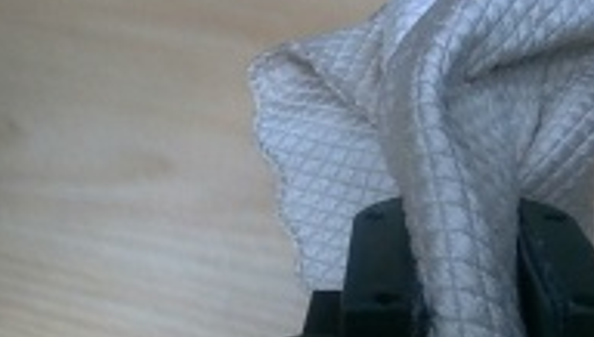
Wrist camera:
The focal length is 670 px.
When the white cloth @ (477, 88) and pixel (221, 310) are compared by camera distance, the farther is pixel (221, 310).
The depth of pixel (255, 279) is 6.5 in.
In the real scene, the white cloth @ (477, 88) and pixel (221, 310) are separated by 3.5 in, point to point.
Seen from the camera, of pixel (159, 319) and pixel (539, 233) the further one is pixel (159, 319).
Between pixel (264, 323) and pixel (103, 211), the nearer to the camera turns out to be pixel (264, 323).
